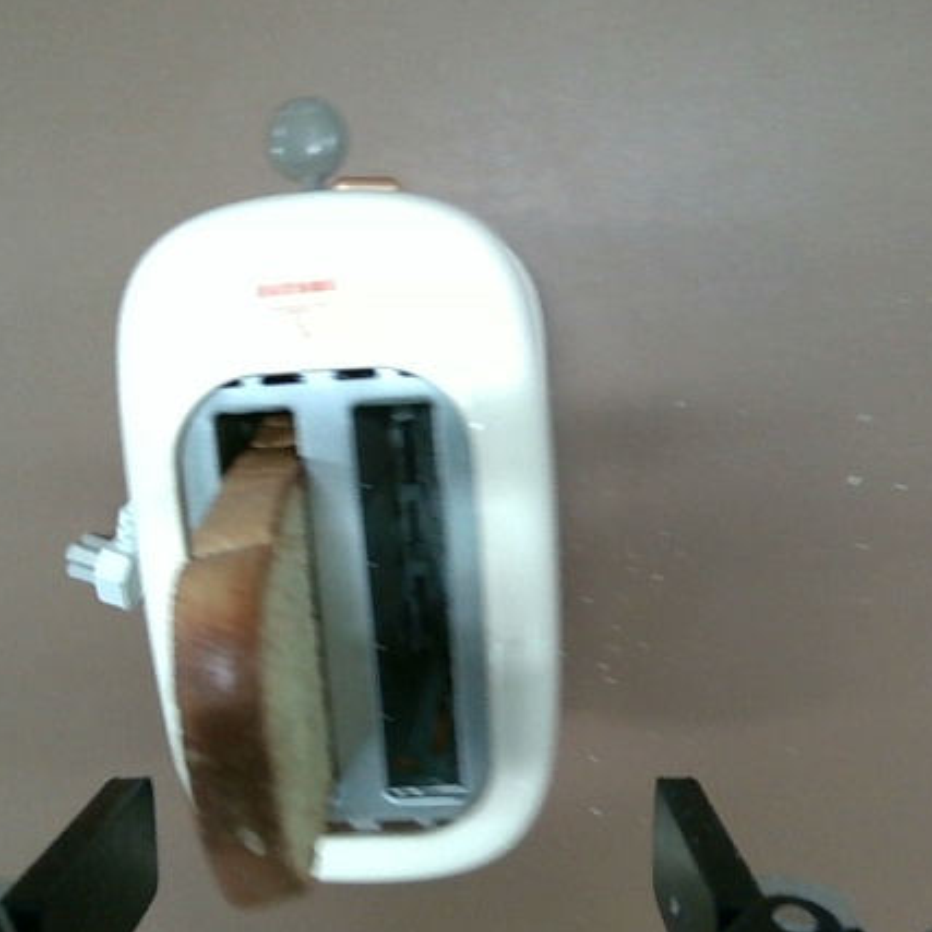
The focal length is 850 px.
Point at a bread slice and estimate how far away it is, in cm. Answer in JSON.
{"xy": [247, 684], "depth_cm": 18.2}
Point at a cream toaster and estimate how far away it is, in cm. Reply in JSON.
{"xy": [332, 335], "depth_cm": 23.7}
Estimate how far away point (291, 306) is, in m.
0.235
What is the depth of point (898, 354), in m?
0.387
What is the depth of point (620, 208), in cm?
38.1
